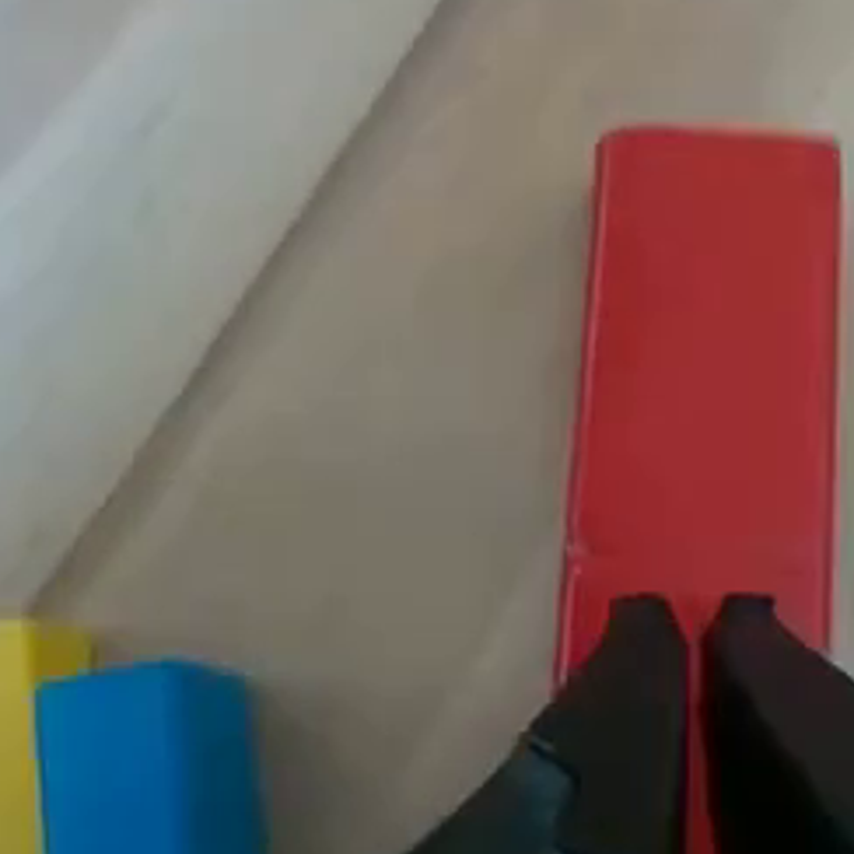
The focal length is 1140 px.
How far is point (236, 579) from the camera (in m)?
0.14
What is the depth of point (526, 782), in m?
0.07
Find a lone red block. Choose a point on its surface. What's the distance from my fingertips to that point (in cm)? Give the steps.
Where the fingertips would meet: at (695, 646), depth ≈ 11.0 cm
Lone red block: at (701, 439), depth ≈ 12.2 cm
Ahead = object depth − fingertip depth = 12.2 − 11.0 = 1.2 cm
Right of the fingertips ≈ 0.2 cm
Down from the fingertips ≈ -2.0 cm
Straight-line distance = √(ahead² + right² + down²) = √(1.2² + 0.2² + (-2.0)²) = 2.3 cm
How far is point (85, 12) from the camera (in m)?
0.16
